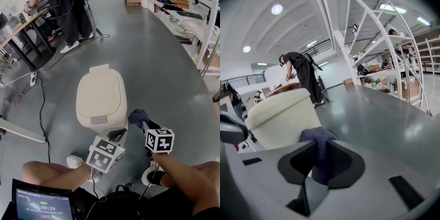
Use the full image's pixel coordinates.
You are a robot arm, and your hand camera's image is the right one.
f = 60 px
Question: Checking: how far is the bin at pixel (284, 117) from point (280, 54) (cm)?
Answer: 825.7 cm

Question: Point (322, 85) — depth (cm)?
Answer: 294.5 cm

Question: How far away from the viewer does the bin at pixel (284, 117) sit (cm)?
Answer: 14.4 cm

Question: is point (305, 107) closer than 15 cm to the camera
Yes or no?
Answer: no

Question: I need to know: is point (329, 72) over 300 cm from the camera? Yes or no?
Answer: yes

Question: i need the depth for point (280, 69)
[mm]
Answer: 3034 mm

